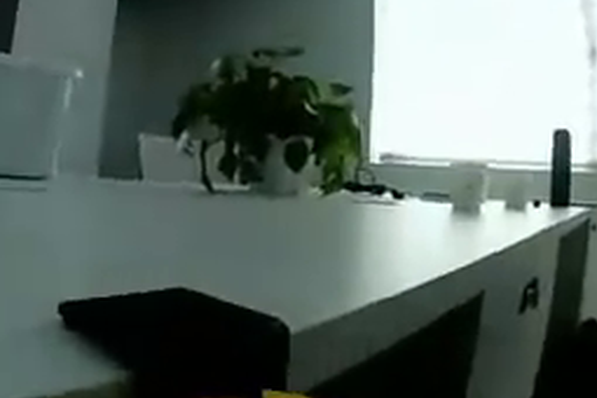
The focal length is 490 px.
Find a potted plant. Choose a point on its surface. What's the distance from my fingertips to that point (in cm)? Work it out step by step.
Where the fingertips would meet: pixel (239, 346), depth ≈ 12.4 cm
Potted plant: pixel (277, 122), depth ≈ 99.9 cm
Forward = object depth − fingertip depth = 99.9 − 12.4 = 87.5 cm
Right of the fingertips ≈ 6.0 cm
Down from the fingertips ≈ -11.7 cm
Straight-line distance = √(forward² + right² + down²) = √(87.5² + 6.0² + (-11.7)²) = 88.5 cm
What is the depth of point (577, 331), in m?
1.12
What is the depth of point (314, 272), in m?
0.25
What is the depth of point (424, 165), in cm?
229.5
